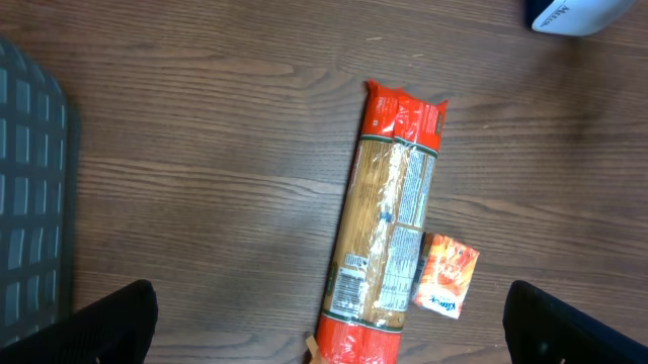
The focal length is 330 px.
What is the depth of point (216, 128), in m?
0.343
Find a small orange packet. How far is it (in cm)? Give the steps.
Pixel: (449, 258)
Opposite edges: (431, 308), (454, 238)
Span in pixels = sqrt((454 - 431)**2 + (308 - 238)**2) = 74 px
Actual span ~ 7.3 cm
Distance = focal length * actual span / span in pixels = 330 * 7.3 / 74 = 32.6 cm
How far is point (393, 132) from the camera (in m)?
0.328
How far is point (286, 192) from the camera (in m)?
0.347
